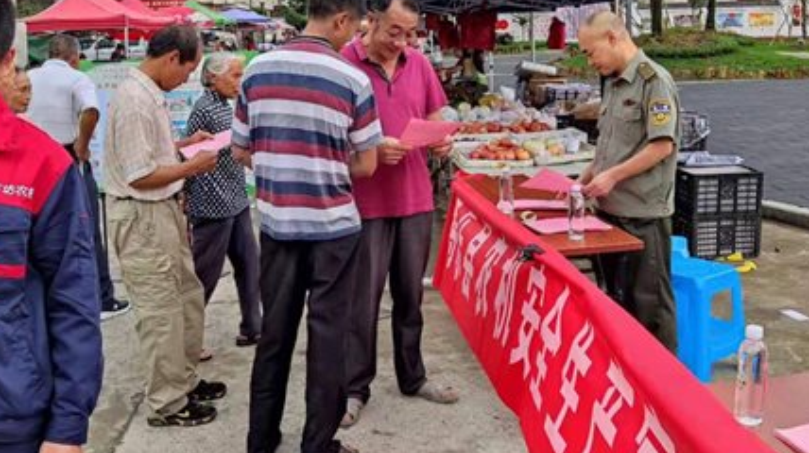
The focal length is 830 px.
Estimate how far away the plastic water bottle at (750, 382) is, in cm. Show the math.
Endpoints: (755, 323), (748, 427)
Actual span ≈ 27.0 cm
Span in the image = √((755 - 748)² + (427 - 323)²) = 104 px
Distance from the camera = focal length · actual span / span in the image = 830 · 27.0 / 104 = 215.5 cm
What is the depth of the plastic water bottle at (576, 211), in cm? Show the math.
Endpoints: (576, 181), (577, 240)
Actual span ≈ 28.7 cm
Span in the image = √((577 - 576)² + (240 - 181)²) = 59 px
Distance from the camera = focal length · actual span / span in the image = 830 · 28.7 / 59 = 403.7 cm
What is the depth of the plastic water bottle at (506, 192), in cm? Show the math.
Endpoints: (506, 169), (506, 214)
Actual span ≈ 25.8 cm
Span in the image = 214 - 169 = 45 px
Distance from the camera = focal length · actual span / span in the image = 830 · 25.8 / 45 = 475.9 cm
